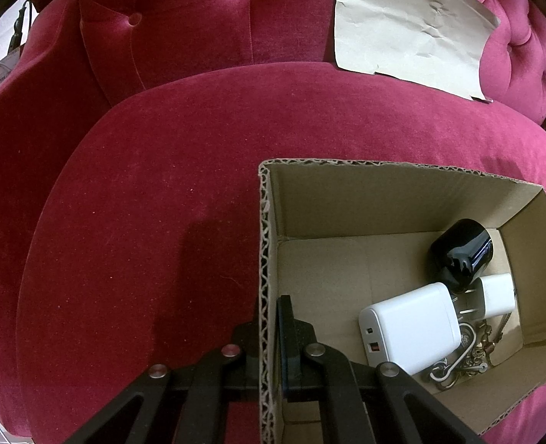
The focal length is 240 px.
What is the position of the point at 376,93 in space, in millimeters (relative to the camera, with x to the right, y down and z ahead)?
(122, -156, 233)

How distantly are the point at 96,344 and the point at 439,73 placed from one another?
0.534 meters

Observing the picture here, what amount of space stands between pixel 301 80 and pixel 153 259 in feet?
0.826

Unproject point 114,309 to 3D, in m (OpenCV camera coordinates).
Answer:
(-0.112, 0.058, 0.129)

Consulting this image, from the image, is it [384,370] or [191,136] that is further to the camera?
[191,136]

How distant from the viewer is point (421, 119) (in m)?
0.208

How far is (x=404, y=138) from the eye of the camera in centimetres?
19.1

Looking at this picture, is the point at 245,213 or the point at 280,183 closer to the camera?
the point at 280,183

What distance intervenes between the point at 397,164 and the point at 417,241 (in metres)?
0.078

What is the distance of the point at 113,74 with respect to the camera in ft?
0.914

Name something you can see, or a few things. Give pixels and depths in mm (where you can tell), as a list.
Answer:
- small white plug [497, 294]
- white charger [410, 329]: 90 mm
- open cardboard box [265, 246]: 76 mm

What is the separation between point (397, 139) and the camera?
19.1 centimetres

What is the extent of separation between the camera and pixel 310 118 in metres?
0.207

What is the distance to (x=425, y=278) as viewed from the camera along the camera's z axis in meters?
0.128

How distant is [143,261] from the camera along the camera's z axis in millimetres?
146

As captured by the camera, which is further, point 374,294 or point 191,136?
point 191,136

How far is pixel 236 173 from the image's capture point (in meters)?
0.178
